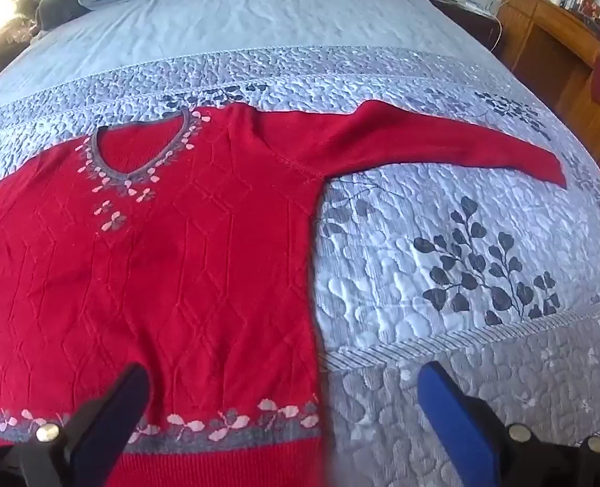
Comparing the spot at [229, 121] with the spot at [407, 207], the nearer to the camera is the spot at [407, 207].
Comparing the spot at [482, 266] with the spot at [513, 190], the nearer to the camera is the spot at [482, 266].
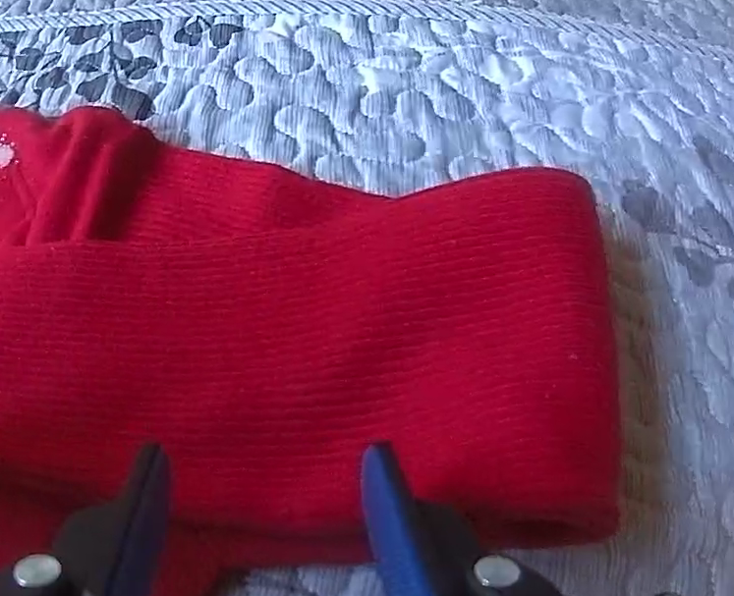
Comparing the spot at [159, 197] with the spot at [169, 298], the nearer to the camera is the spot at [169, 298].
Comparing the spot at [345, 20] with the spot at [308, 254], the nearer to the camera is the spot at [308, 254].
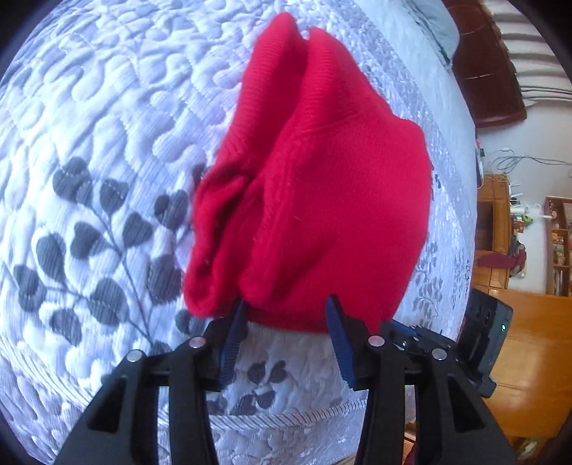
Comparing the spot at [386, 359] with the spot at [120, 261], the nearer to the camera is the spot at [386, 359].
Comparing the spot at [341, 386] with the spot at [152, 213], the nearer to the camera is the spot at [152, 213].
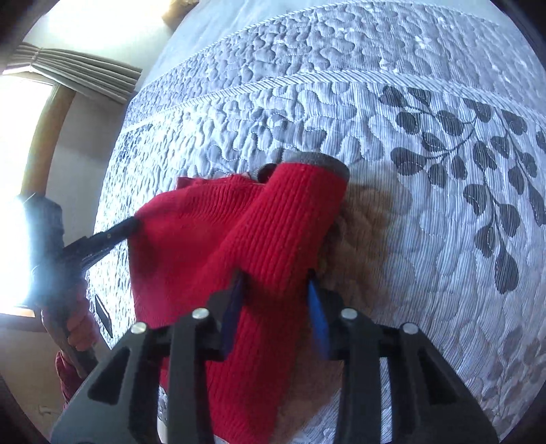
Comparing the spot at [391, 289] with the spot at [164, 344], the nearer to the camera is the spot at [164, 344].
Comparing the spot at [182, 326] with the spot at [221, 236], the nearer to the camera is the spot at [182, 326].
